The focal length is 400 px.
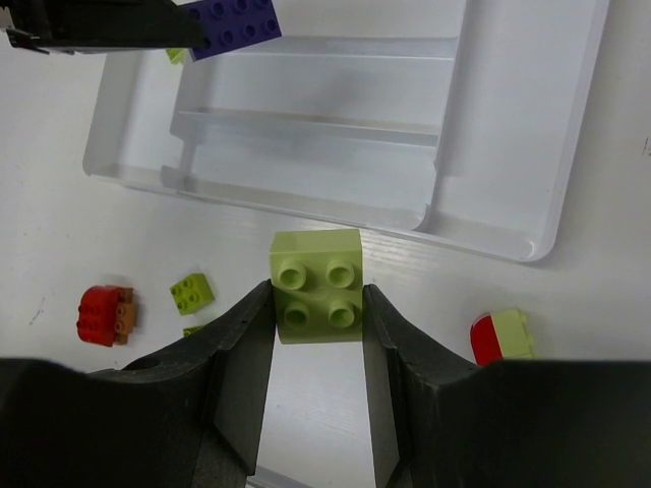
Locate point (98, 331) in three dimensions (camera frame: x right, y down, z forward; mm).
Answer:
(-245, 94, 410)

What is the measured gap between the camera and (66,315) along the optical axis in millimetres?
474

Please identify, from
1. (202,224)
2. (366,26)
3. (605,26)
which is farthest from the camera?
(202,224)

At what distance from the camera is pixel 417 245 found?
345mm

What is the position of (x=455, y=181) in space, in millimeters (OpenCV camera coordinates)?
(102, -50, 336)

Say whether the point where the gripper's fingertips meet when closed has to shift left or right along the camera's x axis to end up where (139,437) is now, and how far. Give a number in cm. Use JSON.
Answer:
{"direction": "left", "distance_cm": 2.0}

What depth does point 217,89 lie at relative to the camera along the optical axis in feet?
1.387

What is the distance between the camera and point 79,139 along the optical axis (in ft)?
1.605

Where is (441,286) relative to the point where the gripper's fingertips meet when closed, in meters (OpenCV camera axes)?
(0.096, 0.019, 0.186)

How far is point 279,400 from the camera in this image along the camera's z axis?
1.234 feet

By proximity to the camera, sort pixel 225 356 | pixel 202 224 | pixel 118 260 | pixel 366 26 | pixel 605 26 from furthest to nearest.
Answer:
pixel 118 260 → pixel 202 224 → pixel 366 26 → pixel 605 26 → pixel 225 356

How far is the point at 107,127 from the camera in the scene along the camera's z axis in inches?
17.48

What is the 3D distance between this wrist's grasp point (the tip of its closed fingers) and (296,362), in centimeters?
24.5

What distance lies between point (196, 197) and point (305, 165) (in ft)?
0.409

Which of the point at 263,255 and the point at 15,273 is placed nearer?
the point at 263,255

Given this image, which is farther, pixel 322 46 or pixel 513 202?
pixel 322 46

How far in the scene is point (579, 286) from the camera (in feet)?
0.993

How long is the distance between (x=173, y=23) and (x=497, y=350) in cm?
30.4

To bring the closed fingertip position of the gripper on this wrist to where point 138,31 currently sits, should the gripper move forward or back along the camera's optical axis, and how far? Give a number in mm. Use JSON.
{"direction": "forward", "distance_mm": 79}

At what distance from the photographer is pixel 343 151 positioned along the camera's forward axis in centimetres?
37.0

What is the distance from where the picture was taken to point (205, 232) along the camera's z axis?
41.7cm

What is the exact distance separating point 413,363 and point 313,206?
1.009ft

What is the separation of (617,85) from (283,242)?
311 millimetres

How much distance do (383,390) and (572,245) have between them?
28.7cm

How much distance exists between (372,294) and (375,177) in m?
0.242

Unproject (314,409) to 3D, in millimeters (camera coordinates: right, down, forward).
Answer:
(-18, 154, 364)
